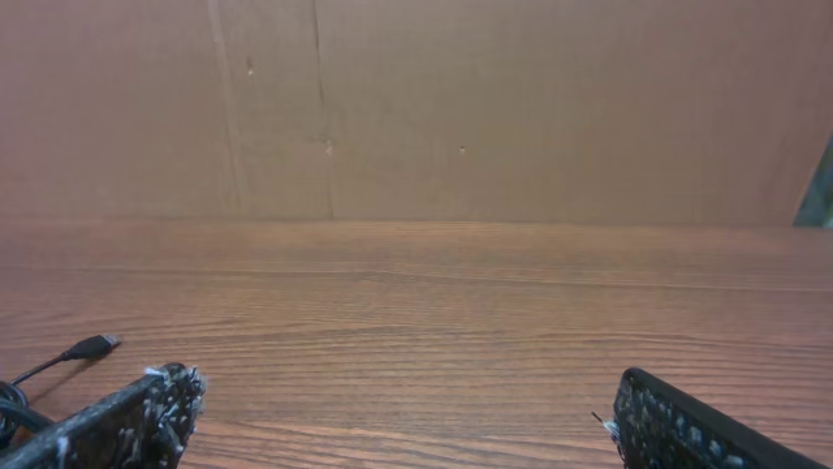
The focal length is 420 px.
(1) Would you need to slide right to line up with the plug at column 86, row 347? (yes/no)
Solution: No.
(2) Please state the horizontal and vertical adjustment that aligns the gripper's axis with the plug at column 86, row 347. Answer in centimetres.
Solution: Left: 29.1 cm; down: 17.6 cm.
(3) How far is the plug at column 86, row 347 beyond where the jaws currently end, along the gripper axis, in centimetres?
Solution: ~22.2 cm.
